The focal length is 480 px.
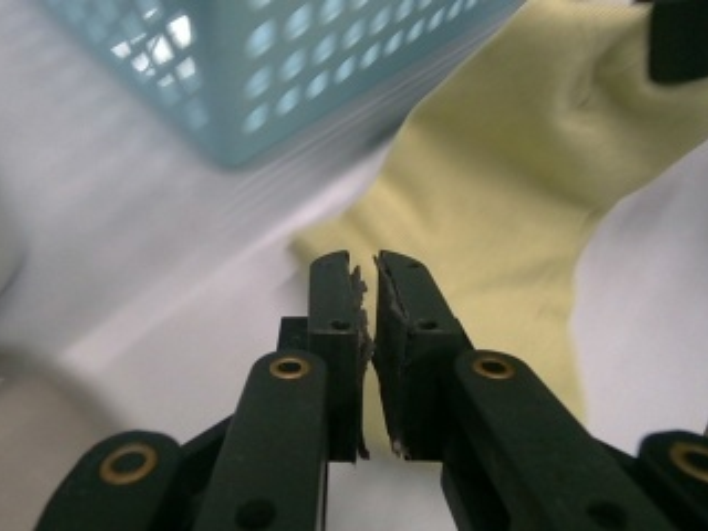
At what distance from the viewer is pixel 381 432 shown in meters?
0.130

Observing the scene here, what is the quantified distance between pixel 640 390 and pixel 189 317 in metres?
0.147

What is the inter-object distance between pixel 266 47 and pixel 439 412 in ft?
0.393

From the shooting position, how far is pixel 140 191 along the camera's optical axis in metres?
0.164

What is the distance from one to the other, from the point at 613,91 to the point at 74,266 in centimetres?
17.4

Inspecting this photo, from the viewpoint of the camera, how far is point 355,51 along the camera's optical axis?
0.181 metres

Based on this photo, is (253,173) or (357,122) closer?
(253,173)

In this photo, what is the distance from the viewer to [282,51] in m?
0.148

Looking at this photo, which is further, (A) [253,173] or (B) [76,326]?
(A) [253,173]

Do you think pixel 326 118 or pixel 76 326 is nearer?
pixel 76 326

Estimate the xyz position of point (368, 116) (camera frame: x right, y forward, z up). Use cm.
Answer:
(0.6, 20.6, 6.4)

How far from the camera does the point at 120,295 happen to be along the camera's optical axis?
5.63 inches

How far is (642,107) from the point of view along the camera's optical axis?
151 millimetres

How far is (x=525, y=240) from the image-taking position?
17.7 cm

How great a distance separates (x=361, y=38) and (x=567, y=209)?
98 millimetres

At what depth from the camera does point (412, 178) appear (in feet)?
0.581

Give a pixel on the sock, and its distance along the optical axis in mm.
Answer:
[509, 189], 178 mm

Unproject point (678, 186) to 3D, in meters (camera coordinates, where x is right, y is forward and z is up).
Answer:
(0.140, 0.220, 0.034)
